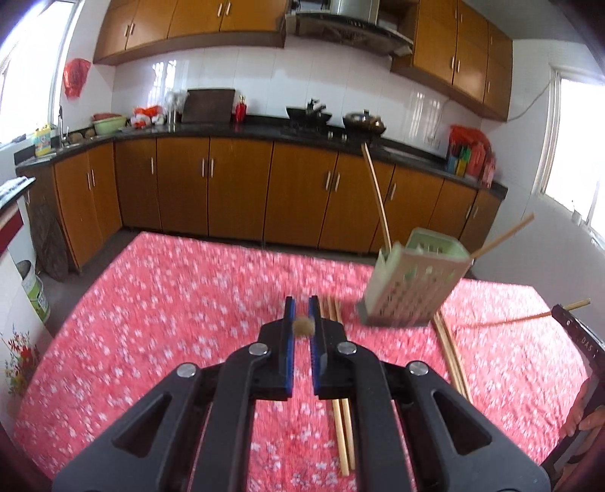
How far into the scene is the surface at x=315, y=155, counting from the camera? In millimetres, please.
1287

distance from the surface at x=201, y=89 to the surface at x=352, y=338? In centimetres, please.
196.6

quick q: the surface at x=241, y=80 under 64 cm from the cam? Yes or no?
no

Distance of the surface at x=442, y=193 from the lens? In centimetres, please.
143.3

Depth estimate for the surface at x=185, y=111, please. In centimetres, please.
147.2

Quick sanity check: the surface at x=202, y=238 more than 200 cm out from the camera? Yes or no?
no

